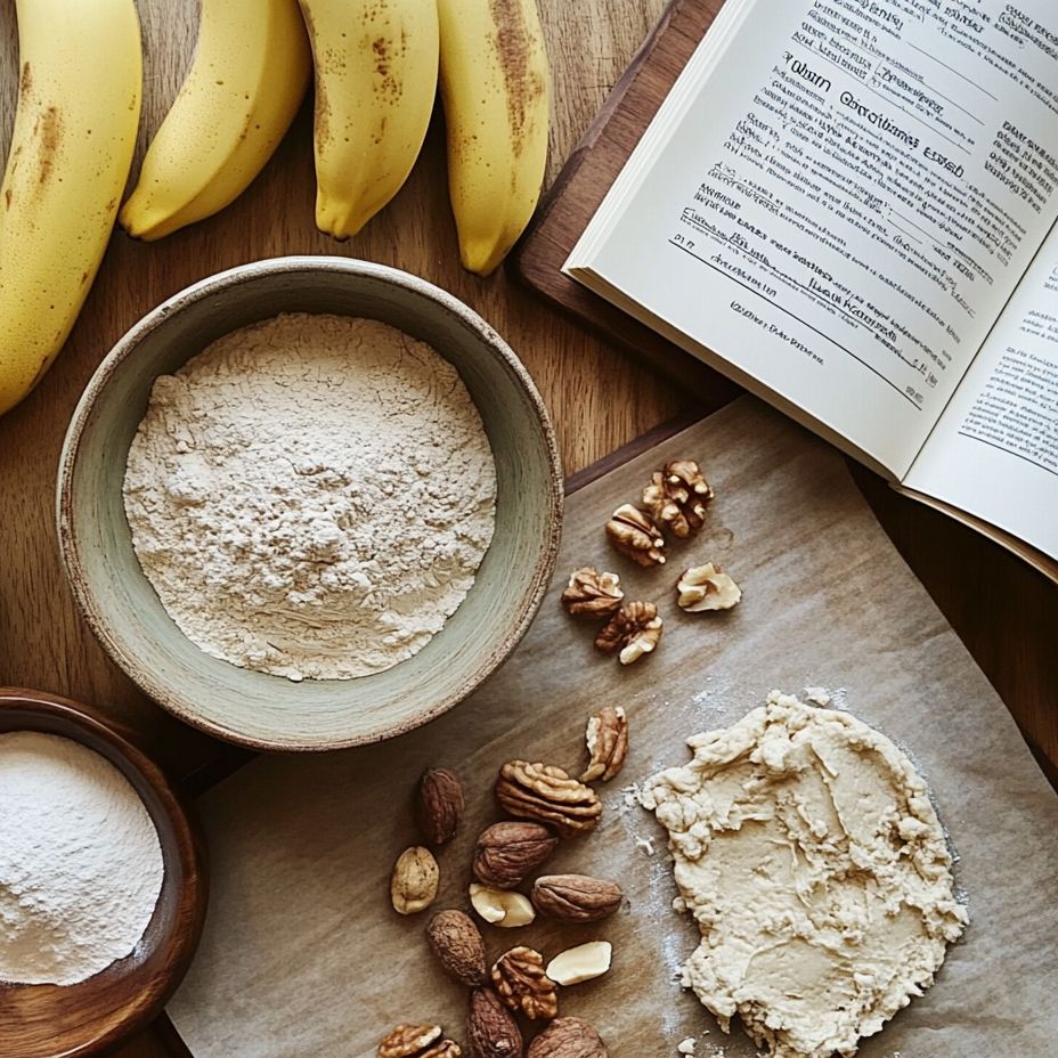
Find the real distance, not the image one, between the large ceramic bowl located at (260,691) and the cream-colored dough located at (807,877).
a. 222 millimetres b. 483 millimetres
a. 222 millimetres

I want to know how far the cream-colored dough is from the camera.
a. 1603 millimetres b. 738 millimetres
b. 738 millimetres

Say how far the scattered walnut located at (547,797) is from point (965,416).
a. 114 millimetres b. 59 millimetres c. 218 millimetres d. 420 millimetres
c. 218 millimetres

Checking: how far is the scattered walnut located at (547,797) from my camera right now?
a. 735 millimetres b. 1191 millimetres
a. 735 millimetres

